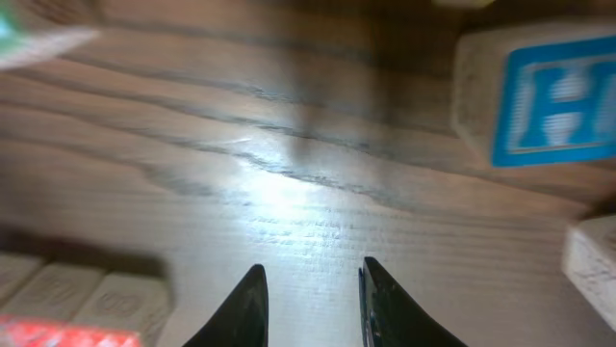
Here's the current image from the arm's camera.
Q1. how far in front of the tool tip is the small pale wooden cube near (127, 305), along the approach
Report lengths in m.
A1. 0.032 m

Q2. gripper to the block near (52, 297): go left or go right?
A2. left

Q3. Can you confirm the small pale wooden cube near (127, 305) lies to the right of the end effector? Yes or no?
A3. no

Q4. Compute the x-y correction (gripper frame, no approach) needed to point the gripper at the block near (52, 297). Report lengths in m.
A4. left by 0.114 m and down by 0.038 m

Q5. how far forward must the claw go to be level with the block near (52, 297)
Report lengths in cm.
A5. 3.1 cm

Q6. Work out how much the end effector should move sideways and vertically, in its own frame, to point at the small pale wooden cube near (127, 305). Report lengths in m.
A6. left by 0.082 m and down by 0.044 m

